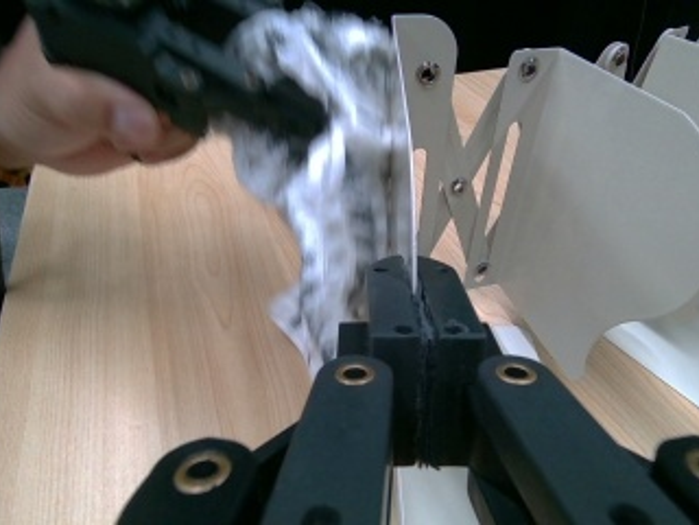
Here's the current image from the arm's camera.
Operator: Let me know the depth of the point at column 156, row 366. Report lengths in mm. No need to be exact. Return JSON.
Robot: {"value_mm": 264}
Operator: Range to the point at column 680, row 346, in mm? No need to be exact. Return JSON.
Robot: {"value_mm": 270}
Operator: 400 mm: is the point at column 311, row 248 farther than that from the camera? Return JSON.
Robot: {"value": false}
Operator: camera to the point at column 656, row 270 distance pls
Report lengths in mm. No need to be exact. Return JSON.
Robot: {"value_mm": 172}
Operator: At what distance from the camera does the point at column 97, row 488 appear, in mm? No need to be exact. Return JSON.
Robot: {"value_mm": 214}
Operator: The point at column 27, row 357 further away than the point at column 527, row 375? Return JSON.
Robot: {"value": true}
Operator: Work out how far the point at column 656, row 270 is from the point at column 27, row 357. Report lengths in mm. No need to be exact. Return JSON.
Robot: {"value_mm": 312}
